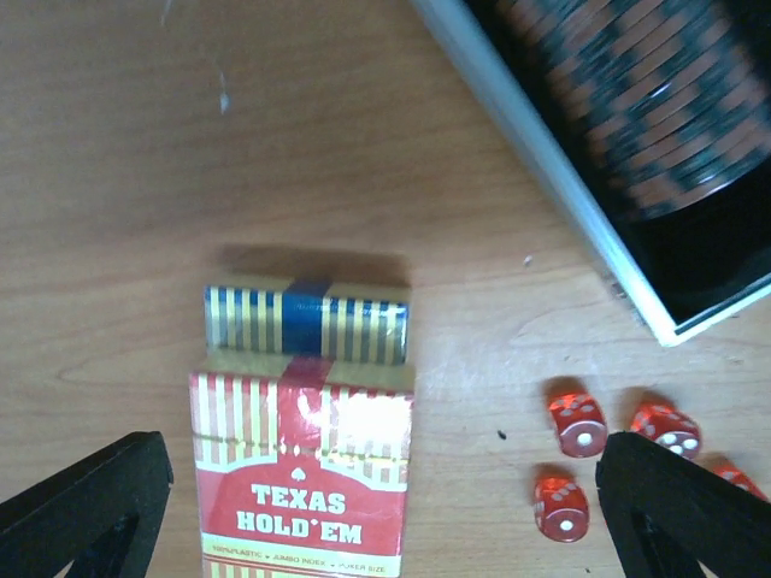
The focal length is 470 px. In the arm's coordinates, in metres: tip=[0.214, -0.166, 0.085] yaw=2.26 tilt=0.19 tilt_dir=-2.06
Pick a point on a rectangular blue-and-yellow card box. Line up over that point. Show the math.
Rectangular blue-and-yellow card box: at (346, 322)
Spot straight below the gripper: (394, 379)
Error right in the picture ≈ -0.016 m
Error up in the picture ≈ 0.011 m
Picture right, in the arm's axes = (cos(yaw), sin(yaw)) = (cos(2.26), sin(2.26)) = (-0.636, 0.772)
Picture up, in the arm's axes = (-sin(yaw), cos(yaw)) = (-0.772, -0.636)
Move = error right · picture right + error up · picture up = -0.016 · (-0.636, 0.772) + 0.011 · (-0.772, -0.636) = (0.002, -0.019) m
Target = tip + move = (0.214, -0.166) + (0.002, -0.019) = (0.216, -0.185) m
Distance to move = √(0.002² + (-0.019)²) = 0.019 m
Lined up before the move (within 0.02 m)? 0.019 < 0.02, so yes
